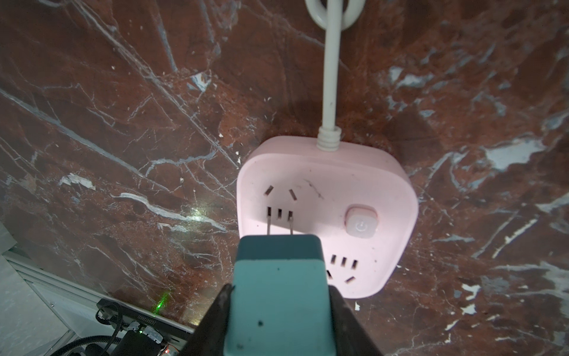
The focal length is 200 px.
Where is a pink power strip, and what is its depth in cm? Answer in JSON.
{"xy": [326, 184], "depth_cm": 10.2}
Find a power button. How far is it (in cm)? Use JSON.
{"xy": [361, 226], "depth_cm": 10.4}
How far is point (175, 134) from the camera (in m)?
0.148
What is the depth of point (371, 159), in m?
0.099
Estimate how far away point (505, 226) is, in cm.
11.9
